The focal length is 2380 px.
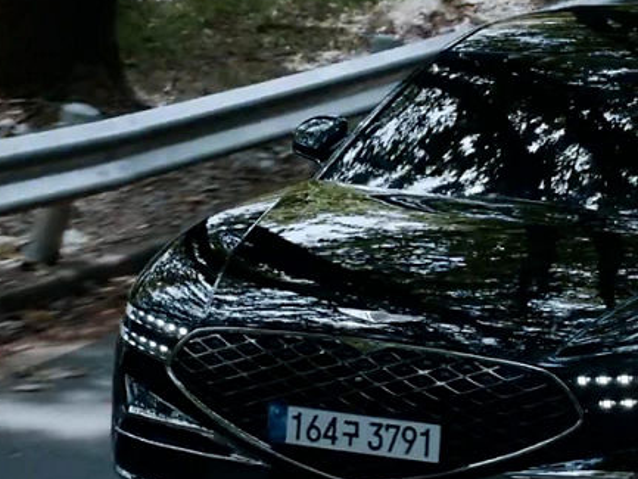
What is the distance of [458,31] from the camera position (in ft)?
53.2

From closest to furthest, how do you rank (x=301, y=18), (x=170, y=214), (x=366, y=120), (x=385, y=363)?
(x=385, y=363)
(x=366, y=120)
(x=170, y=214)
(x=301, y=18)

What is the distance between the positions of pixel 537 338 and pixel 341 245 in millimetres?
869

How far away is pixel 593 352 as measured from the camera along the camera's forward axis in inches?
230

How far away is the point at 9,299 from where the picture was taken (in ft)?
31.4

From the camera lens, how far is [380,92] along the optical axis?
39.7ft

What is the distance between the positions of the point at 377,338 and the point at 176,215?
5.69 metres

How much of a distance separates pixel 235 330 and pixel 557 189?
1374mm

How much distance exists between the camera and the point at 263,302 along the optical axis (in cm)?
618

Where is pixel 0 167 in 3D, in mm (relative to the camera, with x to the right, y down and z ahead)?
(-1224, -280, 9342)

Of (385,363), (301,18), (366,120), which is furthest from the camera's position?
(301,18)

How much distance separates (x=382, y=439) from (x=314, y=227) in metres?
1.05

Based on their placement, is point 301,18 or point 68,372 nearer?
point 68,372

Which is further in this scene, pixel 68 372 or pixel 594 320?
pixel 68 372

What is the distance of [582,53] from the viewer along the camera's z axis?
7695 mm

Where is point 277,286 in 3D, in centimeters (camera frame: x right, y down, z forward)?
(-11, 12, 627)

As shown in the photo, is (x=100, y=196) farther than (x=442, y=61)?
Yes

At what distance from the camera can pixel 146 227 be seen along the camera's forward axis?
11322 millimetres

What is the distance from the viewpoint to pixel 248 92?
1102cm

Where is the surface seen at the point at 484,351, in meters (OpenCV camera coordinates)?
(0.41, 0.28, 5.87)

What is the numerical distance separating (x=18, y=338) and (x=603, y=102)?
9.56 ft

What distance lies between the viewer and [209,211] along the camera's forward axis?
1173cm

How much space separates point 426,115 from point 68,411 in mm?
1637
